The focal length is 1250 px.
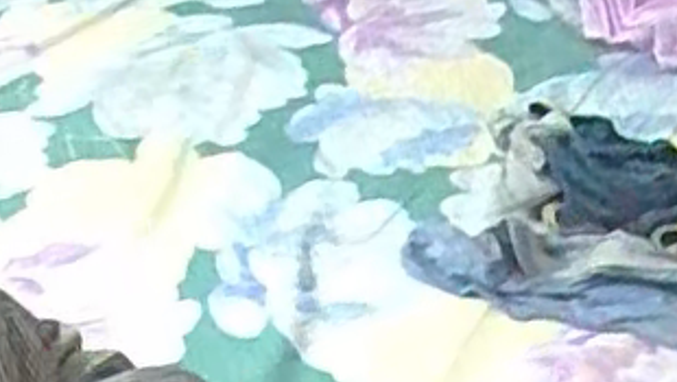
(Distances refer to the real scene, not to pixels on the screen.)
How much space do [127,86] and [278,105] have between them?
0.536ft

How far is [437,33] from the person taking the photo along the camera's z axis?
139.8cm

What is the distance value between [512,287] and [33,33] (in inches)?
26.27

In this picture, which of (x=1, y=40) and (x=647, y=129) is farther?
(x=1, y=40)

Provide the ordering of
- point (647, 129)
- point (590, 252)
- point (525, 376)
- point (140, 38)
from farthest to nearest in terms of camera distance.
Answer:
point (140, 38)
point (647, 129)
point (590, 252)
point (525, 376)

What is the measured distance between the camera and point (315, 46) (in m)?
1.39

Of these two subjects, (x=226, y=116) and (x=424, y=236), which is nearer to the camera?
(x=424, y=236)

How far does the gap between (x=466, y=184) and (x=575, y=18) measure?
33.7 cm

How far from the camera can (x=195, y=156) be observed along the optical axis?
1.20m

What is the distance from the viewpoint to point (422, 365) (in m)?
0.96

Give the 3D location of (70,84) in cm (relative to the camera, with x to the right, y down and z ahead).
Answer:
(-28.0, -11.2, 132.1)

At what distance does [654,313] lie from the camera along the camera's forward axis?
0.99 metres

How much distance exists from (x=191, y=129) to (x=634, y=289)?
0.46m

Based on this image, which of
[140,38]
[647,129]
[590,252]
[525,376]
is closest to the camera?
[525,376]

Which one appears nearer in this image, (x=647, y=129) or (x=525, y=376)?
(x=525, y=376)

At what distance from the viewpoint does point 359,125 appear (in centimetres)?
126.0

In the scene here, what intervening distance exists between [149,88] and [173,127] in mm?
114

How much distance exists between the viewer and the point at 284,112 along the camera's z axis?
4.177 ft

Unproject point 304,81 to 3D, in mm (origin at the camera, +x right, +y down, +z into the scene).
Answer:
(-36, -116, 1333)

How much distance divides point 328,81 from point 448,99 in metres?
0.13

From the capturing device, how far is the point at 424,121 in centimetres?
126.4

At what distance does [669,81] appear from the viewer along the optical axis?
1310mm

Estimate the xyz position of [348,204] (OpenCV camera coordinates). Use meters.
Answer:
(0.009, 0.012, 1.158)
